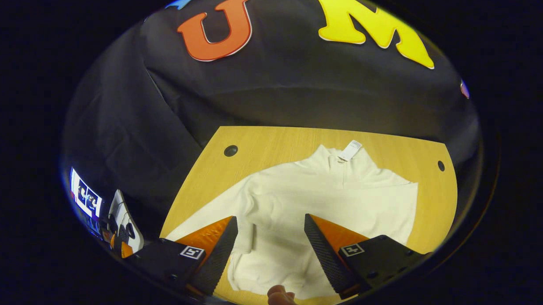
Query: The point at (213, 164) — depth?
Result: Approximately 19.9 in.
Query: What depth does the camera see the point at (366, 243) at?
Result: Approximately 2.4 in.
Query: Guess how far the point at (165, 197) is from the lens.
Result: Approximately 31.2 in.
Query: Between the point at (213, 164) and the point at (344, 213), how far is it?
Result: Approximately 18.6 in.
